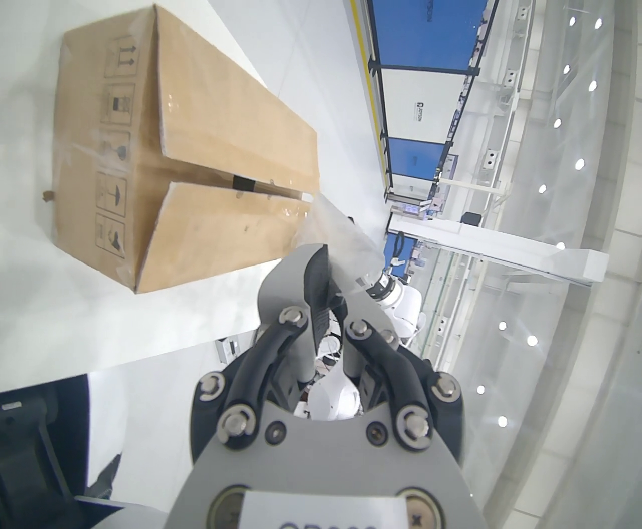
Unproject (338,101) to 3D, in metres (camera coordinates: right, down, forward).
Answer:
(0.103, -1.535, 2.215)

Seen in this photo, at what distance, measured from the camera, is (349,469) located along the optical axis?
0.05 m

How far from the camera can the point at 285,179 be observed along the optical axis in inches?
13.46

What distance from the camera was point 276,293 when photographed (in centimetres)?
10.5

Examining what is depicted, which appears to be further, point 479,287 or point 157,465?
point 479,287

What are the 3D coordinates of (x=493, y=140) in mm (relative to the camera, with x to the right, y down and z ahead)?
(4027, -3025, 5615)

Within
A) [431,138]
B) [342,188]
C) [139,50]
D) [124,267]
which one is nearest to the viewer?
[139,50]

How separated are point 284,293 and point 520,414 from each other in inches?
297.62

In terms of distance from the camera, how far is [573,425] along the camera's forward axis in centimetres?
417.6

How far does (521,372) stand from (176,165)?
24.734 feet

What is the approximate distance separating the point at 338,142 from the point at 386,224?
475.7cm

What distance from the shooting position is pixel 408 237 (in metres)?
6.94

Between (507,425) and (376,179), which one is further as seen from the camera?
(507,425)

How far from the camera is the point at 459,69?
2.29 meters

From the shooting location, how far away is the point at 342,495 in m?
0.05

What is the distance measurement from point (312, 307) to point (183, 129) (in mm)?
186

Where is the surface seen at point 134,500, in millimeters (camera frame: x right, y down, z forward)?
(-1119, 1364, 1236)

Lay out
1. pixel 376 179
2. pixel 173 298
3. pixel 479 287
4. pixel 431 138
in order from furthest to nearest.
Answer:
pixel 479 287, pixel 376 179, pixel 431 138, pixel 173 298

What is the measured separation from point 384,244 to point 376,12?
5599 millimetres

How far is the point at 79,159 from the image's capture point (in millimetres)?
214

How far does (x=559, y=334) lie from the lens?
15.831ft

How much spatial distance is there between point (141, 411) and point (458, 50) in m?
3.65

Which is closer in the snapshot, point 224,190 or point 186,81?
point 186,81
